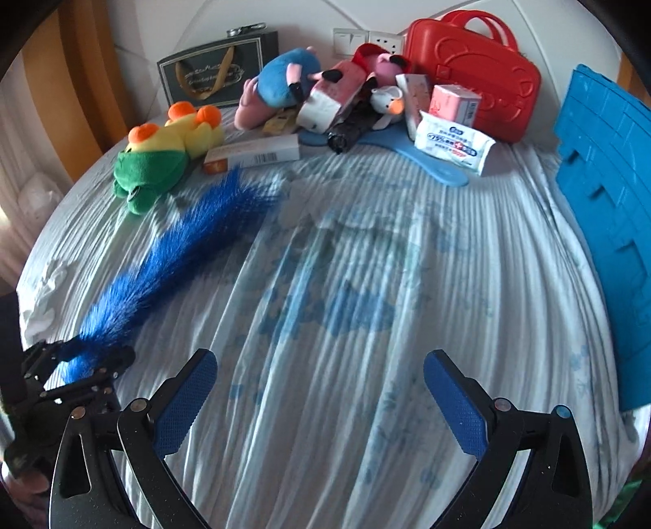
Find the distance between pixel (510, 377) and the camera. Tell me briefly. Somewhere near 6.1 inches.
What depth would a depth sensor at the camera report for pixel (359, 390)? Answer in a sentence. That's 6.4 inches.
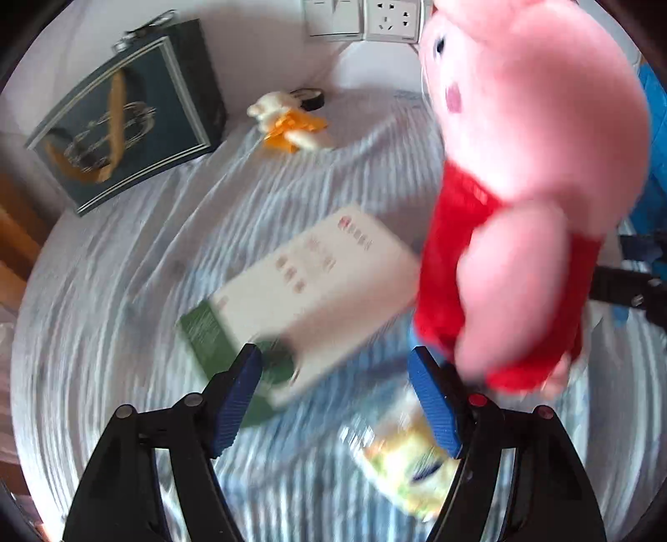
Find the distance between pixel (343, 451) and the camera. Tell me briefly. Somewhere near 4.8 inches.
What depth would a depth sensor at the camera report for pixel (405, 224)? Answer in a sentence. That's 7.2 inches.
